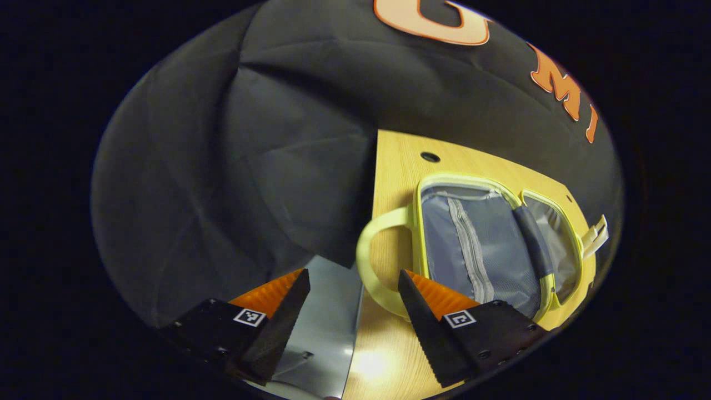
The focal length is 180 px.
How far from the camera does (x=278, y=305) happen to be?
8.3cm

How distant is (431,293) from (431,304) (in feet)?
0.049

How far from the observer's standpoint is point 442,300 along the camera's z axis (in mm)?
90

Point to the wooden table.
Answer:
(394, 166)

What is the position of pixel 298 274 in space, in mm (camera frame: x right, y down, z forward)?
(-46, 65, 131)

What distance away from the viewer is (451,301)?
87mm

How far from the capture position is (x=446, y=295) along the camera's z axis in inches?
3.74

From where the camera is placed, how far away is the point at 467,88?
1.000 ft

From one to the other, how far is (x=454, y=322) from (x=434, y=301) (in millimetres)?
34

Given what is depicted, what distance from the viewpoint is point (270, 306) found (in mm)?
79

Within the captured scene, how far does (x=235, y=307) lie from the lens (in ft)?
0.214

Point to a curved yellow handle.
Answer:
[364, 255]

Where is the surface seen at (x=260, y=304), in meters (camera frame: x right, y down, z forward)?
(-0.056, 0.068, 0.080)

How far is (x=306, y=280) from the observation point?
5.71 inches
